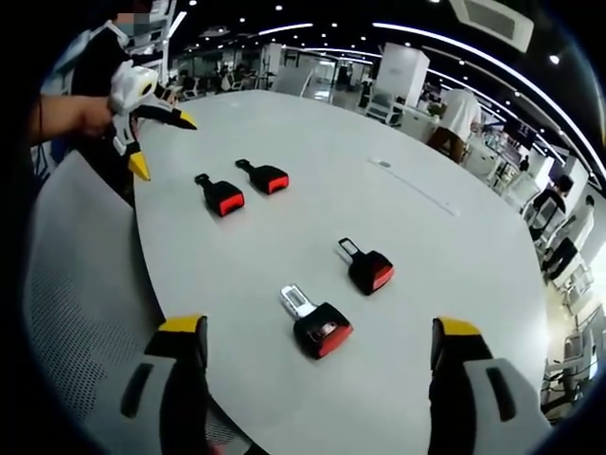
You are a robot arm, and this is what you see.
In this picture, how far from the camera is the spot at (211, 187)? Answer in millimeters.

I'd estimate 310 mm.

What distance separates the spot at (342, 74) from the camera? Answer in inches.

Looks like 163.5 in.

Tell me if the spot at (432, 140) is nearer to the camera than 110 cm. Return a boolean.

false

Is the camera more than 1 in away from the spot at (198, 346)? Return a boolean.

true

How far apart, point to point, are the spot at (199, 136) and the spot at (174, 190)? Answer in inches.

Close to 12.5 in.

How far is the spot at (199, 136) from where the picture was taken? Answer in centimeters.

The spot at (199, 136) sits about 53.5 cm away.

